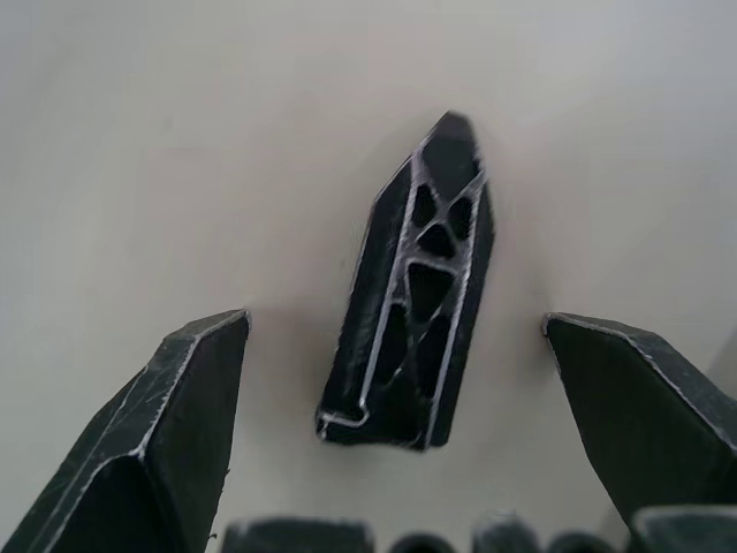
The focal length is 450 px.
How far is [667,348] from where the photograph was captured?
0.237 ft

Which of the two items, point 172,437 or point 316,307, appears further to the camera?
point 316,307

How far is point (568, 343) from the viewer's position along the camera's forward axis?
9.3cm

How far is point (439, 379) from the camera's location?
0.282ft

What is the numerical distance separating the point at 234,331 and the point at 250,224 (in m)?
0.023

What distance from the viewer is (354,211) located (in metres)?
0.096

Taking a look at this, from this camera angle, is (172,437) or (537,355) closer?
(172,437)

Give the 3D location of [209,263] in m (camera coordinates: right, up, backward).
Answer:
(-0.035, 0.003, -0.098)

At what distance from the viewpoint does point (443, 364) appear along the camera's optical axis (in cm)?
8.6

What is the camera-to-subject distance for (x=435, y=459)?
91mm

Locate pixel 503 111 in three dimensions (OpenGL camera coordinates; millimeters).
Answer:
(29, 36, -98)

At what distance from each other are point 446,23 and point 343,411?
86 mm

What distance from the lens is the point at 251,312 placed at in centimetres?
9.7

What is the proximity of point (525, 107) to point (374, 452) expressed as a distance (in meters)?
0.080

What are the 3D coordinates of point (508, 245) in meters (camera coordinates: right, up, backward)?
(0.029, 0.006, -0.096)

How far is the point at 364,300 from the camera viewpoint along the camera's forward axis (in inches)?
3.44

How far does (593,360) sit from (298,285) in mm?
60

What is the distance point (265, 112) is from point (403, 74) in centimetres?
3.1

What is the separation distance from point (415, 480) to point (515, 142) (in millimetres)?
73

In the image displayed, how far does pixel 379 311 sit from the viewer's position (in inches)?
3.35

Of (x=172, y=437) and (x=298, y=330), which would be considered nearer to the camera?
(x=172, y=437)
